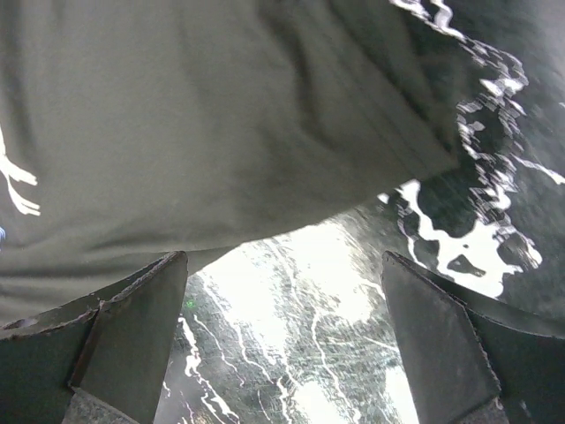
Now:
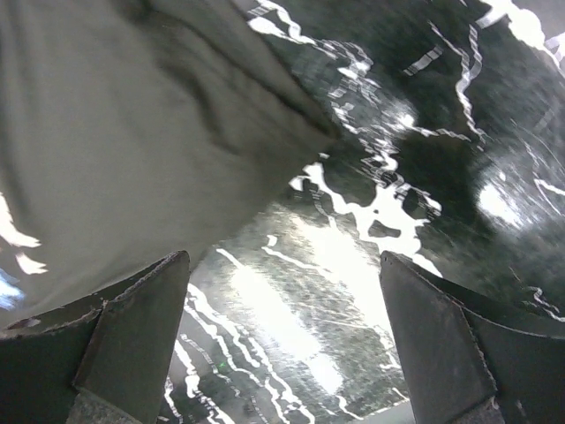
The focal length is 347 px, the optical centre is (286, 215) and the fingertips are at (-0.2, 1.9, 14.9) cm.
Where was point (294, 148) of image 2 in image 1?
[403, 159]
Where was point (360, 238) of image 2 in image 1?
[437, 268]
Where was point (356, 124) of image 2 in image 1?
[478, 149]
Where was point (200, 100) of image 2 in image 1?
[301, 71]
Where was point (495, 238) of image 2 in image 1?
out of view
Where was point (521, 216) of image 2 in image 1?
out of view
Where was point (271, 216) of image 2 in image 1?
[342, 222]
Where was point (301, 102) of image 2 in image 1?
[426, 106]
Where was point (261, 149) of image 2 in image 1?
[362, 149]
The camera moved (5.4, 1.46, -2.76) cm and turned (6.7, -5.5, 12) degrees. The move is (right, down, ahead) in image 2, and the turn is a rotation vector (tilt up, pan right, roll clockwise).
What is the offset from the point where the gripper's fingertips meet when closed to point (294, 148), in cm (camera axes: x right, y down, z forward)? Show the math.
Match in image 1: (403, 159)
Lens distortion: small
Without the rotation = (403, 159) rotated by (-6.7, 5.5, -12) degrees = (429, 172)
Shift in x = 429 − 294 = 135 px
Pixels from centre = 429 − 286 = 143 px
Depth = (focal length × move right − pixels from centre × move ahead) / shift = (347 × 5.4 − 143 × (-2.76)) / 135 = (1873.8 − (-394.68)) / 135 = 2268.48 / 135 = 16.8 cm
Right of the camera = (x − centre x) × depth / focal length = (294 − 286) × 16.8 / 347 = 0.4 cm
Down from the camera = (y − centre y) × depth / focal length = (148 − 215) × 16.8 / 347 = -3.2 cm
From the fingertips = (right, down, depth) − fingertips = (0.4, -3.2, 16.8) − (-0.2, 1.9, 14.9) = (0.6, -5.1, 1.9) cm
If I closed now, would that point be between the fingertips? no
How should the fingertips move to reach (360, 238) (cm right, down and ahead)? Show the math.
Match in image 1: (437, 268)
Lens distortion: small
Without the rotation = (437, 268) rotated by (-6.7, 5.5, -12) degrees = (495, 275)
Shift in x = 495 − 360 = 135 px
Pixels from centre = 495 − 286 = 209 px
Depth = (focal length × move right − pixels from centre × move ahead) / shift = (347 × 5.4 − 209 × (-2.76)) / 135 = (1873.8 − (-576.84)) / 135 = 2450.64 / 135 = 18.2 cm
Right of the camera = (x − centre x) × depth / focal length = (360 − 286) × 18.2 / 347 = 3.9 cm
Down from the camera = (y − centre y) × depth / focal length = (238 − 215) × 18.2 / 347 = 1.2 cm
From the fingertips = (right, down, depth) − fingertips = (3.9, 1.2, 18.2) − (-0.2, 1.9, 14.9) = (4.1, -0.7, 3.3) cm
If I closed now, would that point be between the fingertips? no
